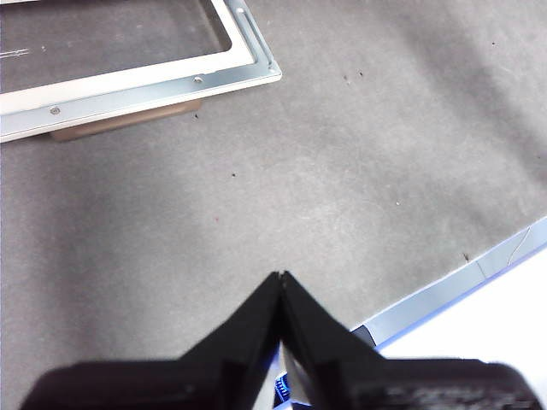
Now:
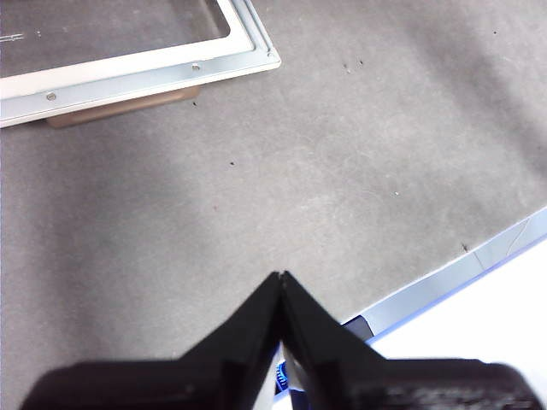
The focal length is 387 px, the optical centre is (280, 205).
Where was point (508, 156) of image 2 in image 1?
[508, 166]
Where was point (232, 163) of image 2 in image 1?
[233, 175]
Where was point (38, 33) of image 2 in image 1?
[43, 48]
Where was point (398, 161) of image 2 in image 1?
[399, 171]
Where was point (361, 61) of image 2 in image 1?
[361, 73]
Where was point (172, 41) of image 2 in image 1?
[174, 55]
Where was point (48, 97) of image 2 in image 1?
[52, 111]
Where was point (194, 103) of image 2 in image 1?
[196, 116]
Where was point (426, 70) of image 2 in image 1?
[426, 81]
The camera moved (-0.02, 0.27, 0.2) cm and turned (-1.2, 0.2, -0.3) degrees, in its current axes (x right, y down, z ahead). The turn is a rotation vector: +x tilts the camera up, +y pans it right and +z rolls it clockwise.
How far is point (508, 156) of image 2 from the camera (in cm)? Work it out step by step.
Same point in image 1: (508, 166)
Lens distortion: small
With the camera's turn undone = (508, 166) rotated by (1.2, -0.2, 0.3) degrees = (507, 159)
Parallax in y = 159 − 156 = 3 px, too small to triangulate
Depth by eye ≈ 49.2 cm
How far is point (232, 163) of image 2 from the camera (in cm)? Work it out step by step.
Same point in image 1: (233, 175)
Lens distortion: small
With the camera's turn undone = (233, 175) rotated by (1.2, -0.2, 0.3) degrees = (232, 167)
Parallax in y = 167 − 163 = 4 px, too small to triangulate
Depth by eye ≈ 38.2 cm
